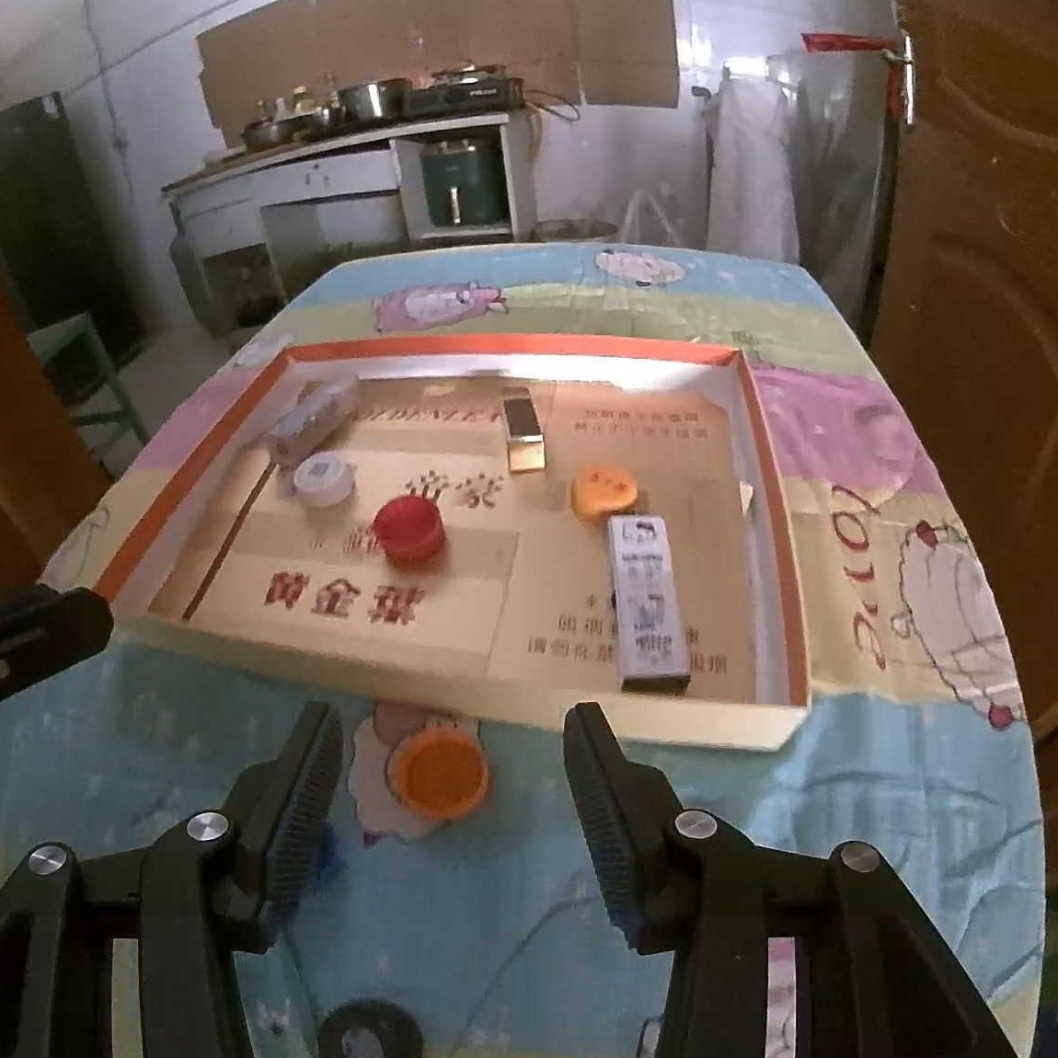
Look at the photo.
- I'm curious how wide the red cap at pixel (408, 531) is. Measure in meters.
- My estimate is 0.030 meters.
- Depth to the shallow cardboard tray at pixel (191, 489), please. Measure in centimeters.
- Around 29.3 centimeters.
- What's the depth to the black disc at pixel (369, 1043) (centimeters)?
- Roughly 11.9 centimeters.
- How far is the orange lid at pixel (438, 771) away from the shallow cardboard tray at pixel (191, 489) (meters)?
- My estimate is 0.214 meters.
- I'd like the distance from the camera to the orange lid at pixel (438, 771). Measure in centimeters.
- Its depth is about 18.0 centimeters.
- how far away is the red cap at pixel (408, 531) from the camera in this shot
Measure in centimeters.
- Its depth is about 24.7 centimeters.
